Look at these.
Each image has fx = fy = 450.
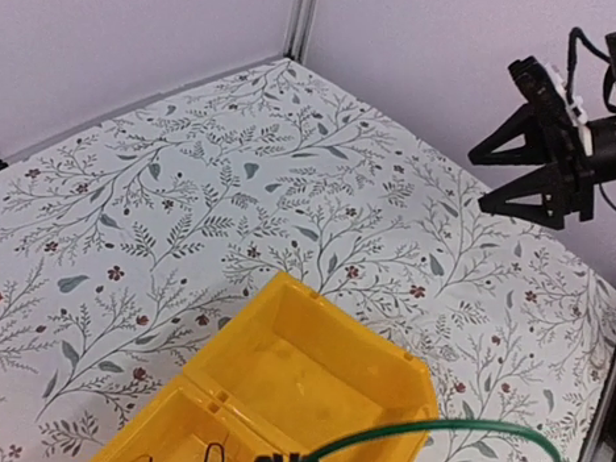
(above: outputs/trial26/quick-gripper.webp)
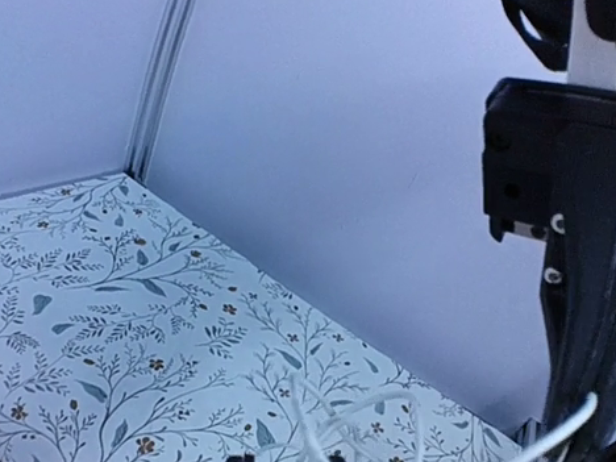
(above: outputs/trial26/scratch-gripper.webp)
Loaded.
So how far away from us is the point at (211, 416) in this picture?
That's 36.2 centimetres.
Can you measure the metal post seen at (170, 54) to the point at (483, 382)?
Roughly 66.1 centimetres.
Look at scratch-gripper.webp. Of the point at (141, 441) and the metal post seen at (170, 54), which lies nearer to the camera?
It's the point at (141, 441).
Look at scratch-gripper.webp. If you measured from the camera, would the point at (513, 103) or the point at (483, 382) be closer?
The closer one is the point at (513, 103).
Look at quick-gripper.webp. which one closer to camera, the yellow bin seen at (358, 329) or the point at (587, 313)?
The yellow bin seen at (358, 329), I think.
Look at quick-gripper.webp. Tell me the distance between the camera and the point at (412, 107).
About 73.5 centimetres.
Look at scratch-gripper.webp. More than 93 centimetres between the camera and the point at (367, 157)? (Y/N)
N.
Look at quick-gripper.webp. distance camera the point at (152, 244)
Estimated at 44.2 centimetres.
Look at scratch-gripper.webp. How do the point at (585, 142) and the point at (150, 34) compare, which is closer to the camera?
It's the point at (585, 142).
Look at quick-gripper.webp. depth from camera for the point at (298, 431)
It's roughly 34.4 centimetres from the lens.
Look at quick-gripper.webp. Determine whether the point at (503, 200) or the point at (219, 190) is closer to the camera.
Going with the point at (503, 200).
